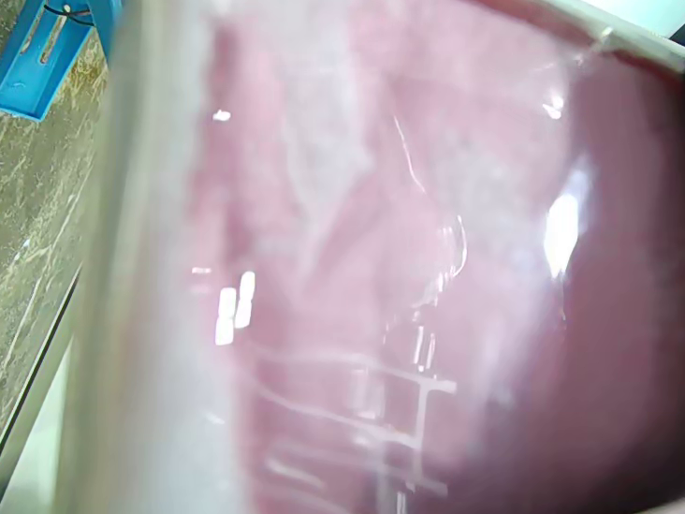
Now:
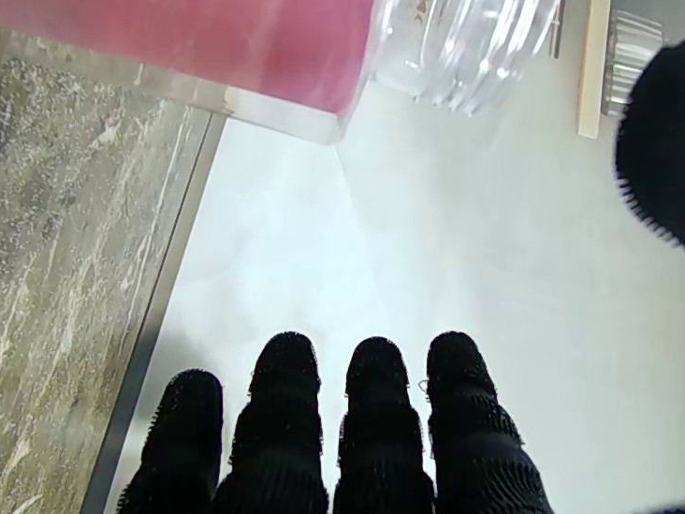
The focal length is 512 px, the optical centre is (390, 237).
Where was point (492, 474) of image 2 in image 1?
on the gripper
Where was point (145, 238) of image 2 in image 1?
out of view
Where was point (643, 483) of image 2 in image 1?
out of view
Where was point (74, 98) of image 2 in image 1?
out of view
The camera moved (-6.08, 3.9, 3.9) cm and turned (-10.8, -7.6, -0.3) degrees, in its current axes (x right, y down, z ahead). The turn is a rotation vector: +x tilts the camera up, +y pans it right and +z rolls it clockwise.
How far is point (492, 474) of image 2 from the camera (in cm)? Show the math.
In image 1: it moves with the camera, so can't triangulate
Depth by eye ≈ 8.2 cm
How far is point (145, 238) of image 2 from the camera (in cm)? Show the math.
In image 1: out of view, so can't triangulate
Depth by eye ≈ 36.5 cm
